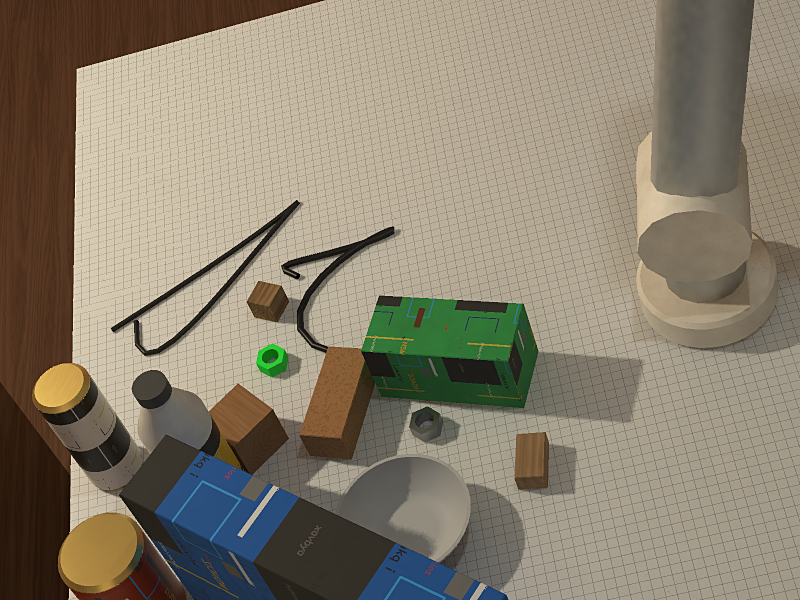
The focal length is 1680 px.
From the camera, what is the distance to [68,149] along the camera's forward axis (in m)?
3.032

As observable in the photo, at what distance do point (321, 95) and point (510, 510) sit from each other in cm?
57.0

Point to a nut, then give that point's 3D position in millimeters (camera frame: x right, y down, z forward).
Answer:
[427,431], at (24, 115, 1466)

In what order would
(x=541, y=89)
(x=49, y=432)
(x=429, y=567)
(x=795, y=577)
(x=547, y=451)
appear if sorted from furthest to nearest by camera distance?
(x=49, y=432)
(x=541, y=89)
(x=547, y=451)
(x=795, y=577)
(x=429, y=567)

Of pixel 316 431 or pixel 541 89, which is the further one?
pixel 541 89

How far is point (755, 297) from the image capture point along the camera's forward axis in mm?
1440

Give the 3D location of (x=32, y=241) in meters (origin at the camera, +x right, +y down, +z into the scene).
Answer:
(-0.637, -0.101, 2.909)

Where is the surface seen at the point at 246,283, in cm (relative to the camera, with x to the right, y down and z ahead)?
(-15.0, -1.6, 164.5)

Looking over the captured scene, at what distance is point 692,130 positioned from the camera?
4.210 ft

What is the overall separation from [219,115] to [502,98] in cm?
31.2

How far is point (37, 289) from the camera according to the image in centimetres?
283.4

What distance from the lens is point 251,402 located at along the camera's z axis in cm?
149.0

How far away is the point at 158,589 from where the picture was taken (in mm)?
1379

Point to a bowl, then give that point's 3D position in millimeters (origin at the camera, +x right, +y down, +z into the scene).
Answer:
(410, 503), at (9, 174, 1437)

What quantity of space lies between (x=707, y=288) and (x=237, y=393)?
16.68 inches

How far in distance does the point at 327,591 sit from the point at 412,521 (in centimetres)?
26.2

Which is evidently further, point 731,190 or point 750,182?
point 750,182

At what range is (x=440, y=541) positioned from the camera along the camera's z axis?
4.613 feet

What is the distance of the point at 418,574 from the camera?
3.807ft
